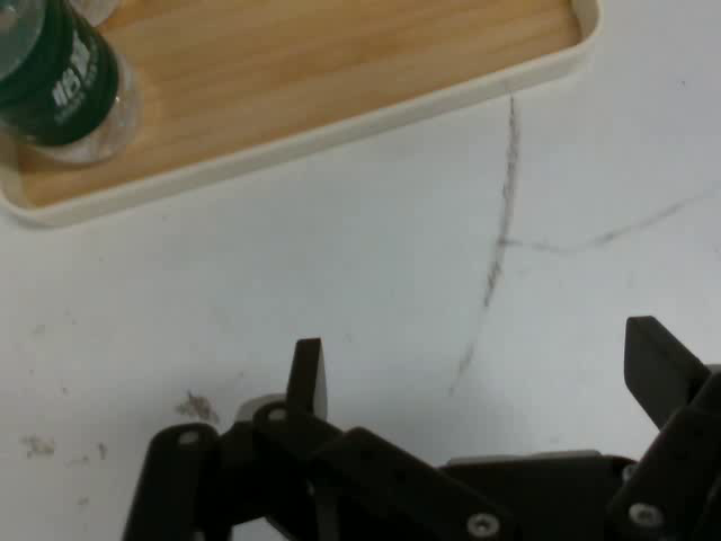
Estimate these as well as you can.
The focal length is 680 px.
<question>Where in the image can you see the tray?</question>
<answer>(337, 79)</answer>
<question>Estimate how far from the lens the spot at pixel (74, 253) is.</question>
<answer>That's 14.1 in.</answer>
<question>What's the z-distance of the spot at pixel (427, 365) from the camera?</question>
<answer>13.3 in from the camera.</answer>
